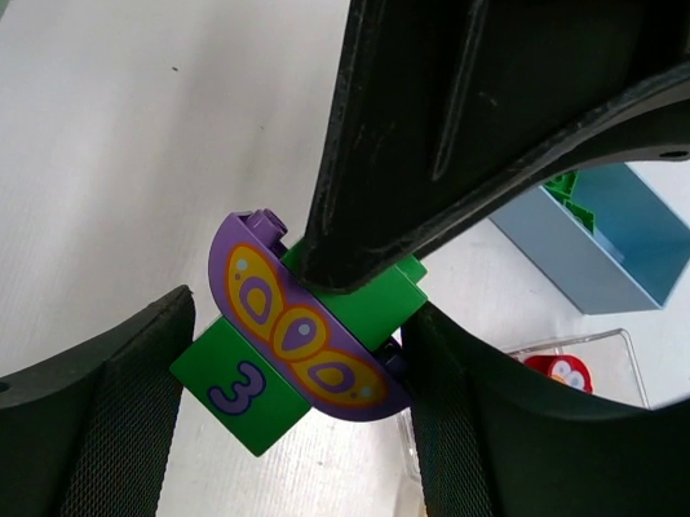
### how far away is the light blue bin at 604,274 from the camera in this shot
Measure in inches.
about 14.4 inches

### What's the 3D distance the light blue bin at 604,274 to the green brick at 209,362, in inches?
about 13.3 inches

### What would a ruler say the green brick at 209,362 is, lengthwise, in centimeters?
about 3.1 centimeters

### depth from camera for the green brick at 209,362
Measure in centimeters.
about 12.2 centimeters

